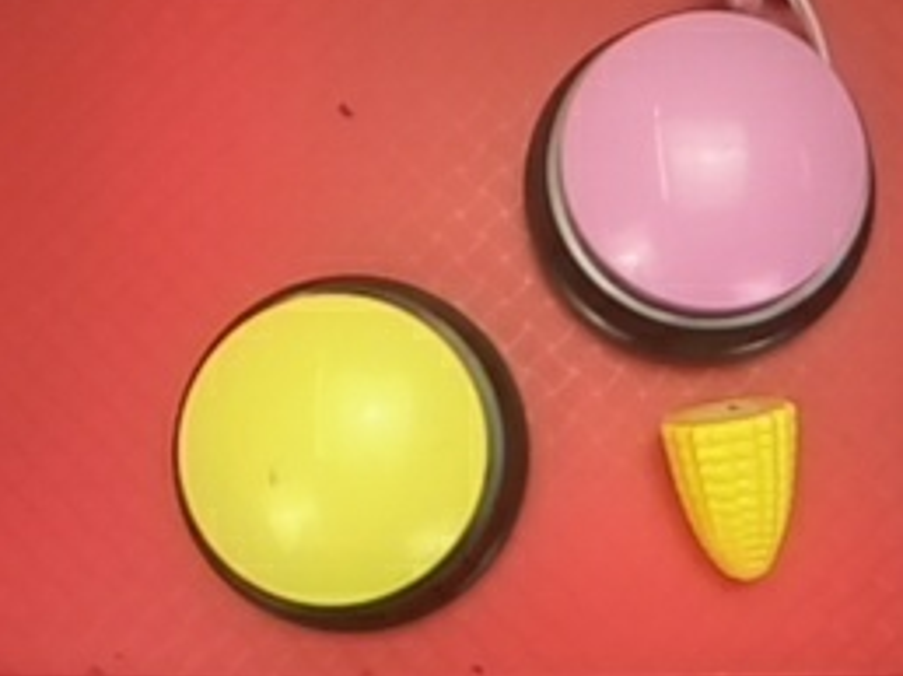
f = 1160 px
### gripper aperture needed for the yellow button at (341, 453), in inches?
I'd put it at 2.9 inches.

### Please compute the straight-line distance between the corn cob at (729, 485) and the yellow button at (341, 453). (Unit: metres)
Straight line: 0.089 metres.

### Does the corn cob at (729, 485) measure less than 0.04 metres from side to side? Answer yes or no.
Yes.

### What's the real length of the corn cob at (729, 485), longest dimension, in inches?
Around 1.7 inches long.

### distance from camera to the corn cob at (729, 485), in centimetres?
Approximately 26.8 centimetres.

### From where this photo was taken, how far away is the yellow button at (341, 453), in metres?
0.257 metres, roughly.

